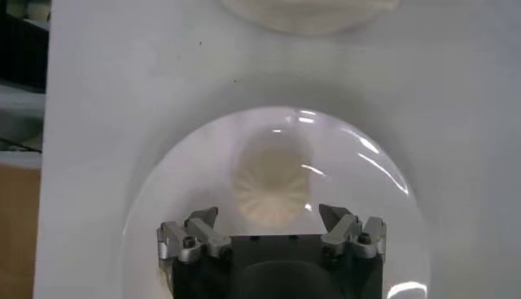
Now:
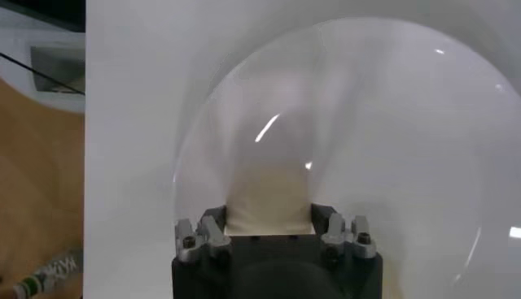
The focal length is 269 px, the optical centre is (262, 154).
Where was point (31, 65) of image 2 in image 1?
out of view
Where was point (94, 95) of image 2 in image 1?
[47, 173]
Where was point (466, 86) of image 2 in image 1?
[357, 150]
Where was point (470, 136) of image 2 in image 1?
[367, 188]
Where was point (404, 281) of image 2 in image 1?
out of view
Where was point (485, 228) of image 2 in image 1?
[389, 263]
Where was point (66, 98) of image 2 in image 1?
[22, 156]
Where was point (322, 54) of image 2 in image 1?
[242, 132]
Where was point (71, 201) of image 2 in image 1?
[22, 263]
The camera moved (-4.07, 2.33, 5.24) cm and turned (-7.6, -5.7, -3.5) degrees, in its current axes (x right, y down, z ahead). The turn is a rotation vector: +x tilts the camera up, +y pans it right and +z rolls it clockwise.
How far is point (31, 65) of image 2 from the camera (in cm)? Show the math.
In image 1: out of view, so can't triangulate
Depth ~ 74.4 cm
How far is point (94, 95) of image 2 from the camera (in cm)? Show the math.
In image 1: (47, 173)
Lens distortion: small
Corrected for the turn = (47, 173) rotated by (7.6, 5.7, 3.5) degrees = (88, 126)
Parallax in y = 126 - 95 = 31 px
Pixels from centre = 126 - 154 = -28 px
Depth = (focal length * move down - pixels from centre * move ahead) / parallax = (269 * 2.33 - (-28) * 5.24) / 31 = (626.77 - (-146.72)) / 31 = 773.49 / 31 = 25.0 cm
